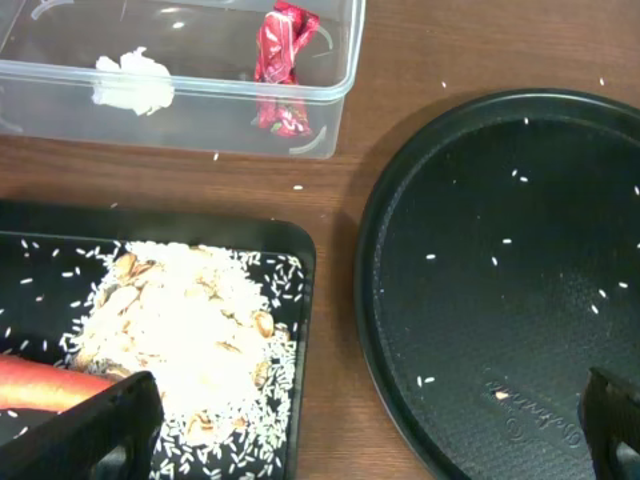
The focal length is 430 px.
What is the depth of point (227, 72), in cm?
38.4
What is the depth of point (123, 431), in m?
0.081
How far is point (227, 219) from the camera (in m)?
0.311
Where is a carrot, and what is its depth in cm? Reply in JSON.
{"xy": [14, 384], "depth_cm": 25.2}
